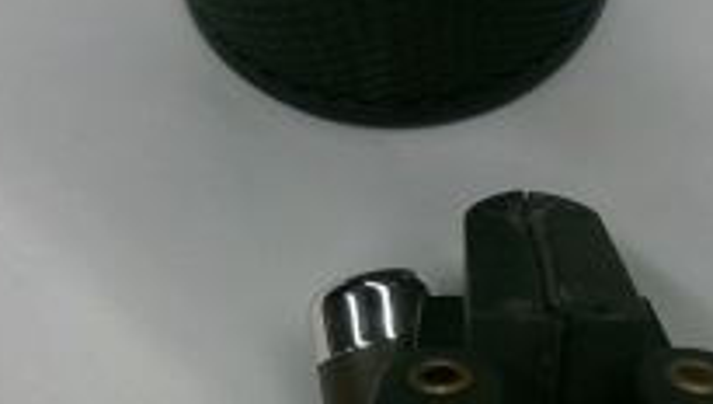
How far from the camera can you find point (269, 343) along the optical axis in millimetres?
121

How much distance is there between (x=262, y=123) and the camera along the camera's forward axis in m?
0.14

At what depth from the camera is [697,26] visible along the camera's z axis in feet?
0.44

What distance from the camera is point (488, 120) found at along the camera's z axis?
0.13 meters

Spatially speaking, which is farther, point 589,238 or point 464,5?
point 464,5

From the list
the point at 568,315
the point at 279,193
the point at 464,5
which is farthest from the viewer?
the point at 279,193

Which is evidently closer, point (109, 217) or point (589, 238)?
point (589, 238)

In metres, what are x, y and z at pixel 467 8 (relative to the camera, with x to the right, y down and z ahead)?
(0.016, -0.028, 0.109)

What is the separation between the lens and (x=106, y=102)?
14.2 centimetres

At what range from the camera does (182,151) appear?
0.447 ft

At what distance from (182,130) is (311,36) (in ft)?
0.11

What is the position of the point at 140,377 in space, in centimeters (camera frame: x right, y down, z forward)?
(-3.3, 2.7, 12.1)

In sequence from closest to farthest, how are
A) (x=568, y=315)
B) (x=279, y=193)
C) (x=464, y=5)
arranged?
1. (x=568, y=315)
2. (x=464, y=5)
3. (x=279, y=193)

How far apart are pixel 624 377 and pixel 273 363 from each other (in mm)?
68

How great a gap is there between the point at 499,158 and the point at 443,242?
0.060ft

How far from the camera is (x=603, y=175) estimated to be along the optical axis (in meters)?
0.13

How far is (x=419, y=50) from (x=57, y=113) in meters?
0.07

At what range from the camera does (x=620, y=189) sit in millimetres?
124

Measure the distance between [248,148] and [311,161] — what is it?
11 millimetres

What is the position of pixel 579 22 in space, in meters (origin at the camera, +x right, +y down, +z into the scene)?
(0.039, -0.031, 0.129)

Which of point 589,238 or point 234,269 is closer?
point 589,238

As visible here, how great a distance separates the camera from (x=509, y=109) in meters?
0.13

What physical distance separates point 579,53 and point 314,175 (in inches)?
2.09
